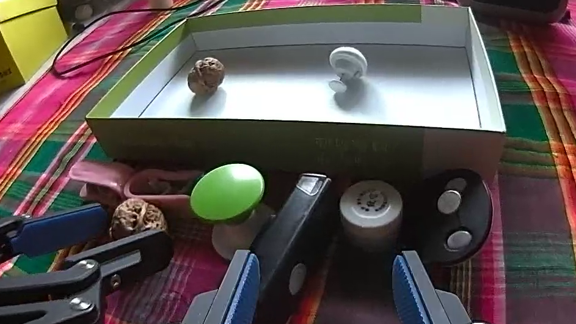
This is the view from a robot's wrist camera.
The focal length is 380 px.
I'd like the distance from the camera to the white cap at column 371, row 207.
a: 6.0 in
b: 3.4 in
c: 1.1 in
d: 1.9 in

a

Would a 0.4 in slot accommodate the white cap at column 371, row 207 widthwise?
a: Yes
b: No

b

